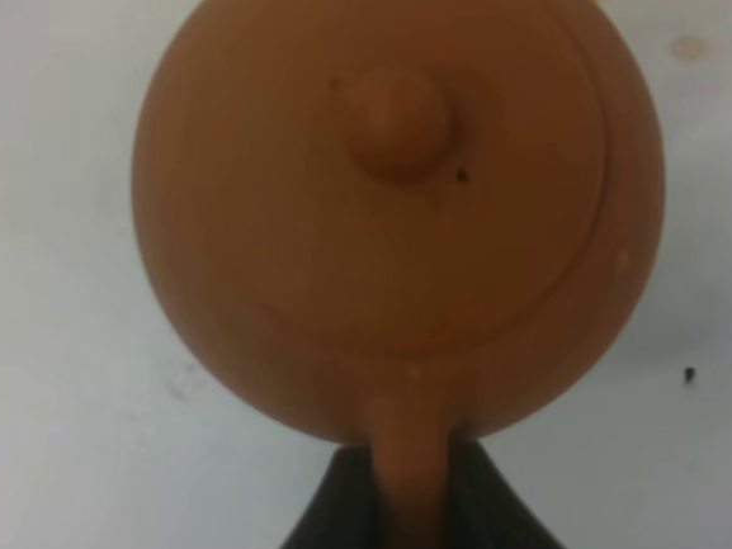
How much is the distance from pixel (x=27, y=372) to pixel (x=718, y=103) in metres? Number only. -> 0.212
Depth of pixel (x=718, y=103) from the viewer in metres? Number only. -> 0.217
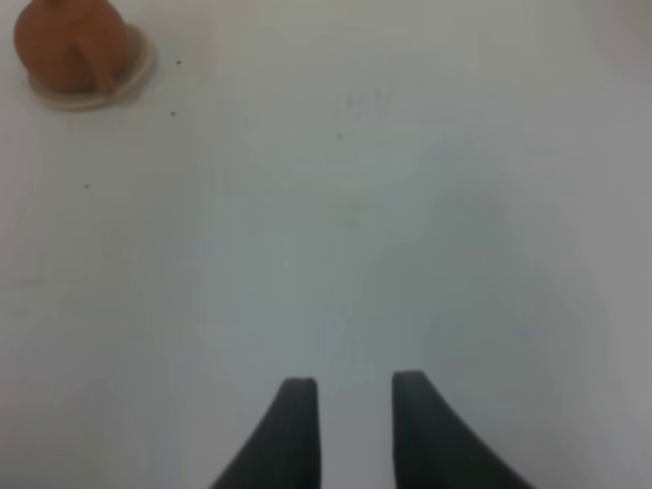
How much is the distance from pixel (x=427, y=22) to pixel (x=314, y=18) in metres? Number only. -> 0.095
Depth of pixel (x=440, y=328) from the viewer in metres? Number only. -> 0.351
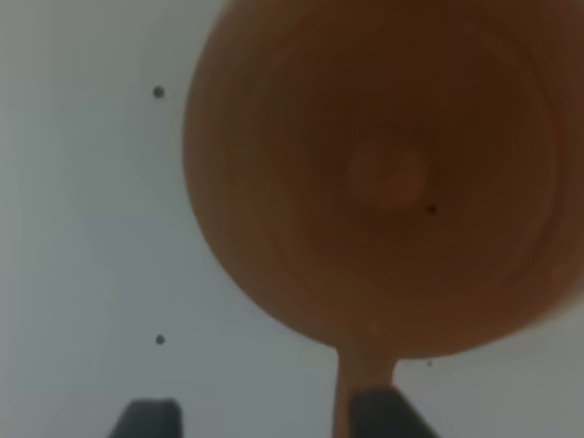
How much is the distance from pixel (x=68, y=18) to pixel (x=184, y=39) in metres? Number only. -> 0.032
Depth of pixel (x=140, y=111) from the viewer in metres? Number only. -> 0.253
